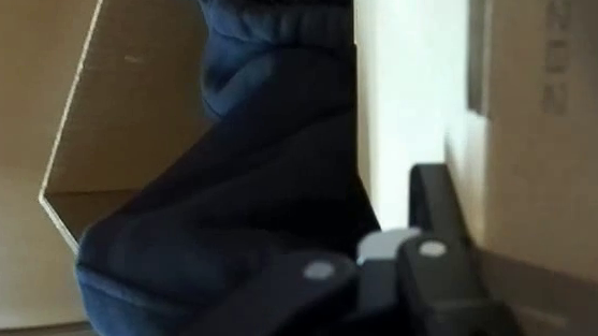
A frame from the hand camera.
Estimate depth: the book at 570,25. In metres, please. Round it. Leave out the unit. 0.12
The surface at 263,32 vs the surface at 262,292: is the first one nearer the camera? Nope
Let me check the distance from the book at 570,25 to the surface at 510,258. In metres, please. Round it. Leave out the unit. 0.04
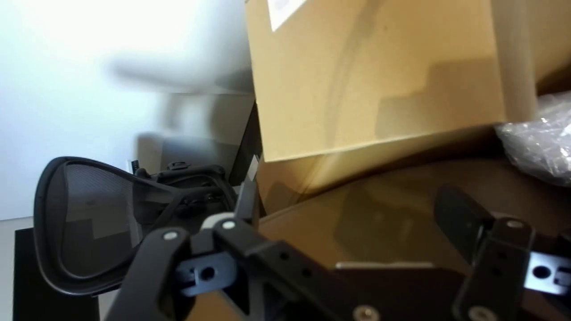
Estimate depth: the surface at 113,142. In metres, please. Round it. Leave out the unit. 1.77
The surface at 206,14 vs the surface at 363,142: is the first one nearer the camera? Nope
Let me check the distance from the surface at 22,168 to the surface at 113,142. In metres, please. Round it. Leave out the unit. 0.42
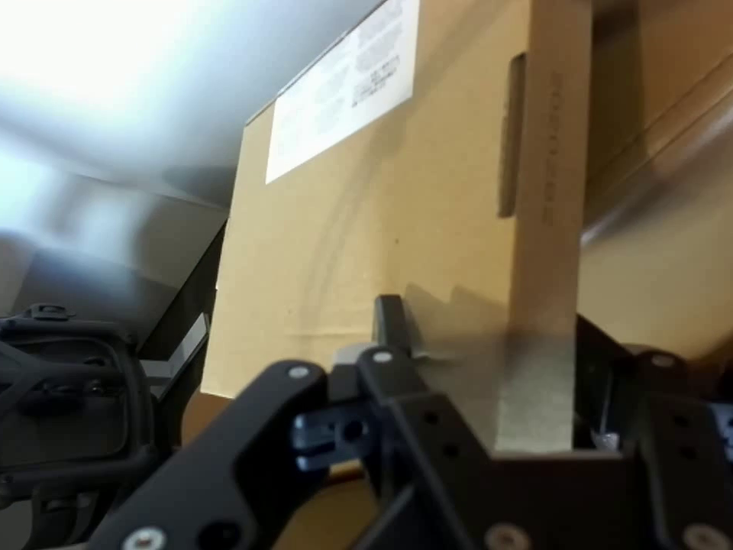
Estimate depth: the book at 369,229. In metres, please. Round it. Leave out the unit. 0.19
The surface at 81,217 vs the office chair at 88,412: is the first one nearer the camera? Nope
Let me check the distance from the office chair at 88,412 to the book at 369,229. In metres, please. Round it. Leave out the unit. 1.05
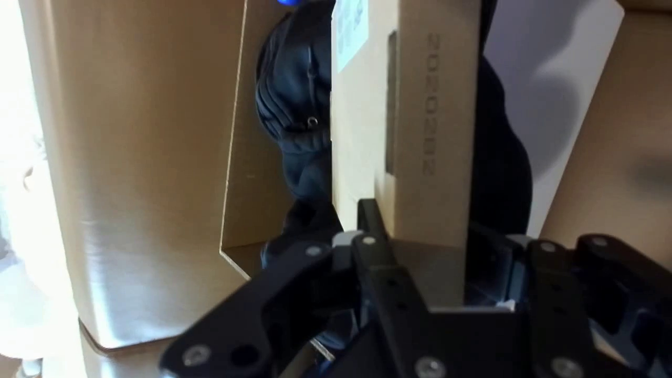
Estimate depth: the surface at 366,318. In metres, please. Round it. Leave out the unit. 0.10
The thick tan-brown carton at 441,105 vs the surface at 52,282: is the first one nearer the camera? Yep
Let me check the distance from the surface at 531,75 to the brown cardboard box at 254,179. In metres, please. Round it. Leave out the unit. 0.36
